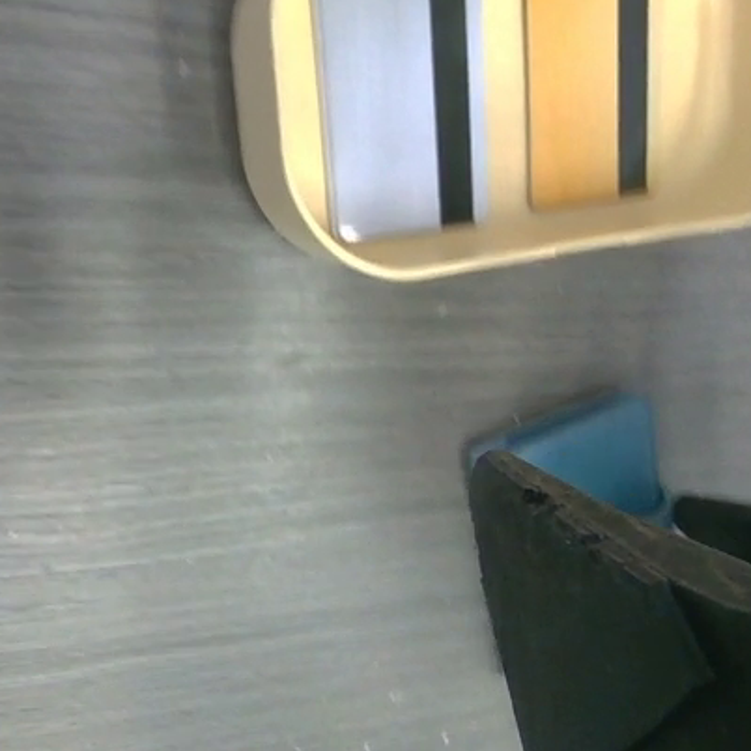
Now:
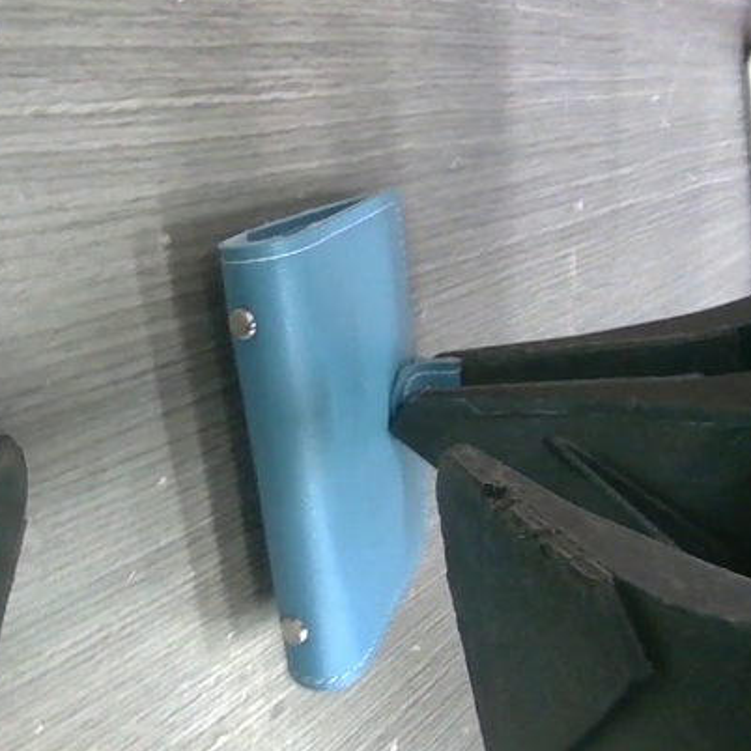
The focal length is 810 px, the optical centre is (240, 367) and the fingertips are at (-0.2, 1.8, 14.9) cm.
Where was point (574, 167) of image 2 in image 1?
out of view
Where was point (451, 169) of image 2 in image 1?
[745, 396]
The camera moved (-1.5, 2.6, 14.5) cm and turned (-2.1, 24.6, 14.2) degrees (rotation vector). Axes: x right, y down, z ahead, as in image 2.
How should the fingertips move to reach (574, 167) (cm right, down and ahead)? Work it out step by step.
In image 1: out of view, so can't triangulate
Depth by eye ~ 30.6 cm
Right of the camera = (x - centre x) * depth / focal length = (574 - 240) * 30.6 / 810 = 12.6 cm
Down from the camera = (y - centre y) * depth / focal length = (167 - 367) * 30.6 / 810 = -7.6 cm
Offset = (right, down, depth) - fingertips = (12.6, -7.6, 30.6) - (-0.2, 1.8, 14.9) = (12.8, -9.4, 15.7) cm
Between the fingers? no
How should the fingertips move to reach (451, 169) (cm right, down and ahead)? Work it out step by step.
In image 1: (745, 396)
Lens distortion: small
Corrected for the turn = (745, 396) rotated by (2.1, -24.6, -14.2) degrees = (337, 297)
Parallax in y = 297 - 169 = 128 px
Pixels from centre = 297 - 367 = -70 px
Depth = (focal length * move down - pixels from centre * move ahead) / parallax = (810 * 2.6 - (-70) * 14.5) / 128 = (2106 - (-1015)) / 128 = 3121 / 128 = 24.4 cm
Right of the camera = (x - centre x) * depth / focal length = (451 - 240) * 24.4 / 810 = 6.4 cm
Down from the camera = (y - centre y) * depth / focal length = (169 - 367) * 24.4 / 810 = -6.0 cm
Offset = (right, down, depth) - fingertips = (6.4, -6.0, 24.4) - (-0.2, 1.8, 14.9) = (6.6, -7.8, 9.5) cm
Between the fingers? no
